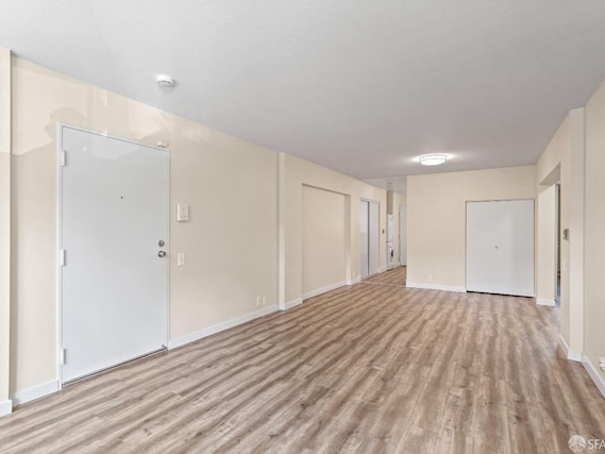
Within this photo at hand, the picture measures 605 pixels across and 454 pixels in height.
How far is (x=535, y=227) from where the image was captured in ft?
19.7

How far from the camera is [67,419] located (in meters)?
2.19

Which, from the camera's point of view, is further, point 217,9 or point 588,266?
point 588,266

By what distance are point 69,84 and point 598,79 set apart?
174 inches

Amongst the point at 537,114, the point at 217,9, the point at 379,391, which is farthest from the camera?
the point at 537,114

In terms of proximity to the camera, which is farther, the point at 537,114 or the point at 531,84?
the point at 537,114

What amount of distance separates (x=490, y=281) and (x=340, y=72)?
230 inches

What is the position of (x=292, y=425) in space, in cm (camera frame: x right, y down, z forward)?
(-7, 137, 214)

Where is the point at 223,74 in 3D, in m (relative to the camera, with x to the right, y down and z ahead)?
(-0.65, -1.24, 2.55)

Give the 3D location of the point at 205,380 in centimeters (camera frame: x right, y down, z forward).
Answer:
(-87, 137, 278)

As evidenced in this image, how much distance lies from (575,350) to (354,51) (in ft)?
12.0

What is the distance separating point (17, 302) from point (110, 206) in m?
1.02

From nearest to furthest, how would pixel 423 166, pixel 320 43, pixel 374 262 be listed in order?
pixel 320 43, pixel 423 166, pixel 374 262

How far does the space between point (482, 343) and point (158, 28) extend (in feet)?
14.3

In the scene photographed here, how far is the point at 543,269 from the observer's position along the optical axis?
566cm

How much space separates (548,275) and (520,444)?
4800mm

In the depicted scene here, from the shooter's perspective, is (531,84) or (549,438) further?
(531,84)

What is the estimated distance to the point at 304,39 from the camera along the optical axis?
2.07 meters

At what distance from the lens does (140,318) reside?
3169 mm

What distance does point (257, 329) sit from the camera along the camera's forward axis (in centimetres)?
417

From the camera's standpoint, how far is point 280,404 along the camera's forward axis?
94.8 inches

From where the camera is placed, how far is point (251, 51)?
7.24 feet

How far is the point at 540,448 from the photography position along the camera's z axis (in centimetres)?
192
